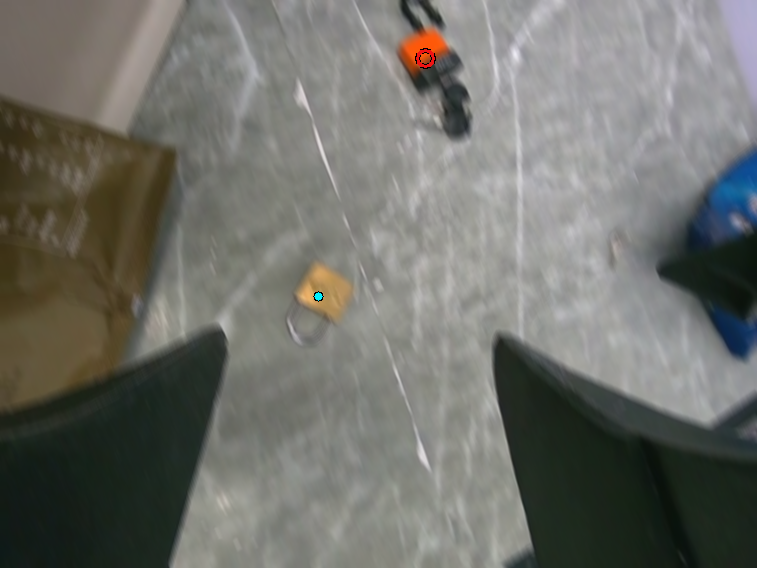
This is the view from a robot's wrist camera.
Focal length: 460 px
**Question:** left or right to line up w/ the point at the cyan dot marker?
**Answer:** For alignment with the point at the cyan dot marker, the direction of travel is left.

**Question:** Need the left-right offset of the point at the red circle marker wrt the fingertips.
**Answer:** Measured left/right from the fingertips, the point at the red circle marker sits 43 millimetres to the right.

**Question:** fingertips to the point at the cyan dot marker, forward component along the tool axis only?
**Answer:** The forward distance from the fingertips along the gripper's pointing direction to the point at the cyan dot marker is 130 millimetres.

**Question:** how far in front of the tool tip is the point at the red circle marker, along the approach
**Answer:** Looking down the gripper's axis, the fingertips are behind the point at the red circle marker by 321 millimetres.

